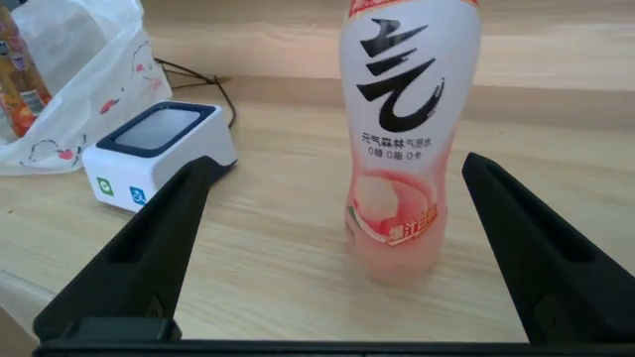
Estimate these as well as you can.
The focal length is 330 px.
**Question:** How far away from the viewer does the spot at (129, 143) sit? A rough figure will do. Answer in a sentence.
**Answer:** The camera sees the spot at (129, 143) at a depth of 30 centimeters.

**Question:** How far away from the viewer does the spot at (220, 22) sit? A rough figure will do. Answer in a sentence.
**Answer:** The camera sees the spot at (220, 22) at a depth of 62 centimeters.

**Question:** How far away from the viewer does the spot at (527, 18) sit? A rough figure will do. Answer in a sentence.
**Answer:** The camera sees the spot at (527, 18) at a depth of 42 centimeters.

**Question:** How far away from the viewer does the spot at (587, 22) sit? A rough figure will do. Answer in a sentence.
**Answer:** The camera sees the spot at (587, 22) at a depth of 40 centimeters.

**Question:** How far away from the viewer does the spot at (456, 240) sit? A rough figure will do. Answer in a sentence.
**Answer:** The camera sees the spot at (456, 240) at a depth of 25 centimeters.

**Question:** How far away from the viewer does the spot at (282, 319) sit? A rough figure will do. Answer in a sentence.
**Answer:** The camera sees the spot at (282, 319) at a depth of 21 centimeters.

